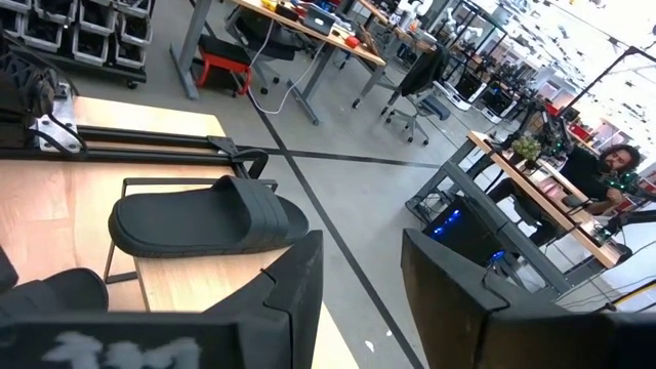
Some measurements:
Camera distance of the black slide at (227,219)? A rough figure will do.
About 40 centimeters
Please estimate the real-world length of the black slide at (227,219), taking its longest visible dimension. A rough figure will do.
About 23 centimeters
